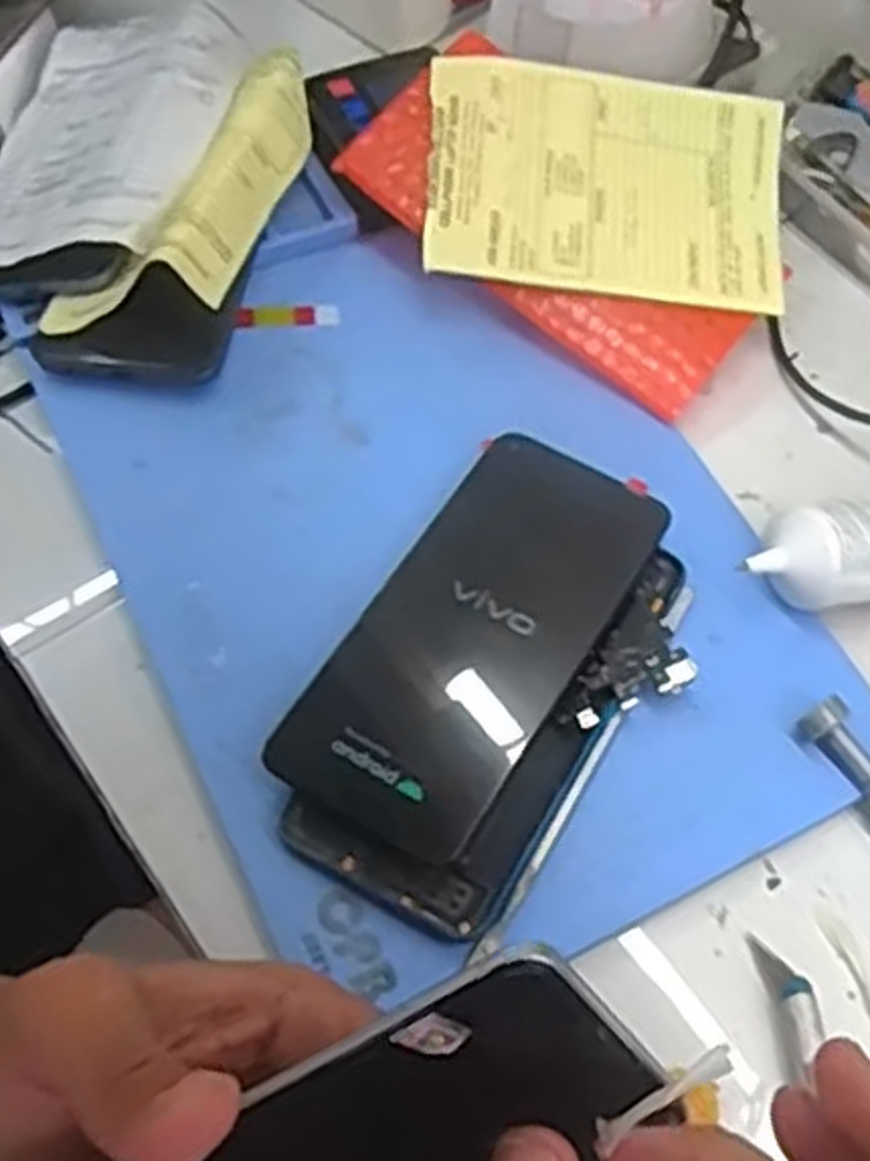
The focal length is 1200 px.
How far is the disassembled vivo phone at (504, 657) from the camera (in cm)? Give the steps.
Edges: (645, 491), (350, 889)
Real span parallel to the image plane ≈ 17.1 cm
Span in pixels = sqrt((645 - 350)^2 + (889 - 491)^2) = 495 px
Distance = focal length * real span / span in pixels = 1200 * 17.1 / 495 = 41.5 cm
